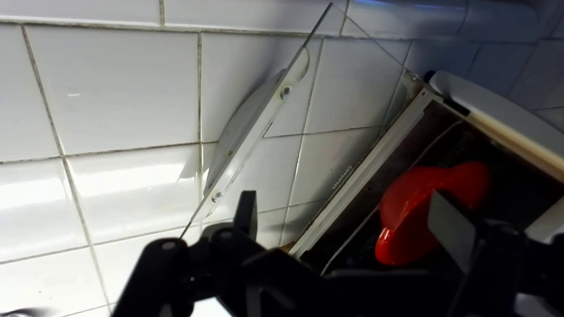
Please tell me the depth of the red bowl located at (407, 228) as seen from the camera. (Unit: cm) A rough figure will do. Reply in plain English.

The range from the camera to the red bowl located at (407, 228) is 34 centimeters.

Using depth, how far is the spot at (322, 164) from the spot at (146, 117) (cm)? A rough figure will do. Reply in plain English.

The Euclidean distance from the spot at (322, 164) to the spot at (146, 117) measures 21 centimeters.

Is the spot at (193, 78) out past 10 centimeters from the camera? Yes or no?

yes

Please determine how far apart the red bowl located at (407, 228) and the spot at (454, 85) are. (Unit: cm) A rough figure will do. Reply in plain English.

The red bowl located at (407, 228) and the spot at (454, 85) sit about 16 centimeters from each other.

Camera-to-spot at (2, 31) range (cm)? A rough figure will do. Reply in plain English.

The camera sees the spot at (2, 31) at a depth of 20 centimeters.

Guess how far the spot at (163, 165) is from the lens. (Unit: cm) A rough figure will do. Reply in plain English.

The depth of the spot at (163, 165) is 31 centimeters.

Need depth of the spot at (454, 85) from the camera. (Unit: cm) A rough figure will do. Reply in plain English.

Along the camera's viewing axis, the spot at (454, 85) is 34 centimeters out.

